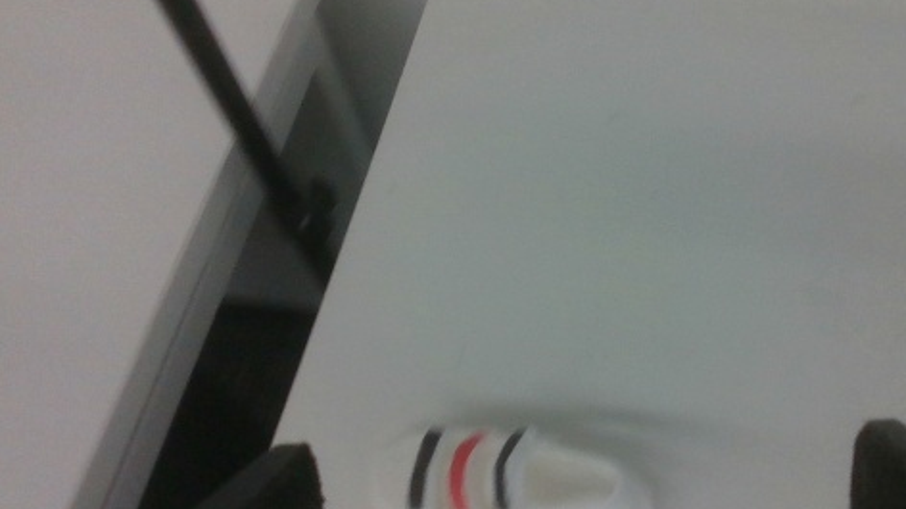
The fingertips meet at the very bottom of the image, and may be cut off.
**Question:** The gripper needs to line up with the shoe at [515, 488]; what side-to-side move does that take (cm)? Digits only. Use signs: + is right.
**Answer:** -2.6

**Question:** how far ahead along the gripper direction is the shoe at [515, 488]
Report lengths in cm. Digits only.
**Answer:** 21.6

